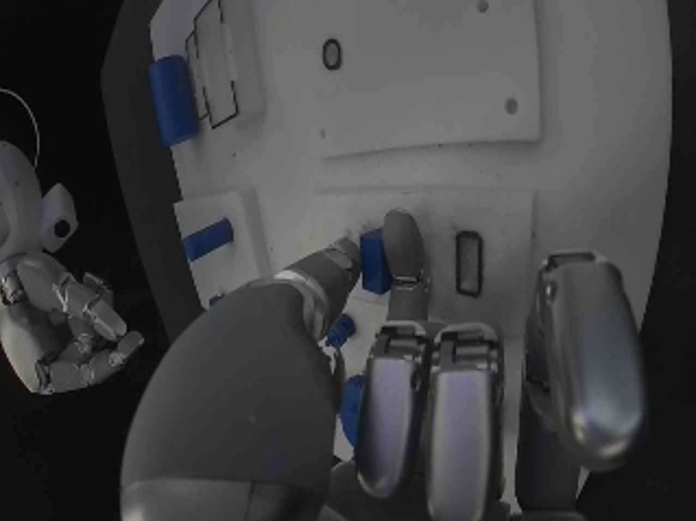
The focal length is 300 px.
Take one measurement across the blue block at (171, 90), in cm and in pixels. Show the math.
Real size: about 6.0 cm
Edges: (165, 57), (182, 141)
Size in the image = sqrt((182 - 165)^2 + (141 - 57)^2) = 86 px
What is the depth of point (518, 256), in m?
0.11
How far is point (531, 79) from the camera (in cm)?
8.0
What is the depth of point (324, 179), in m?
0.16
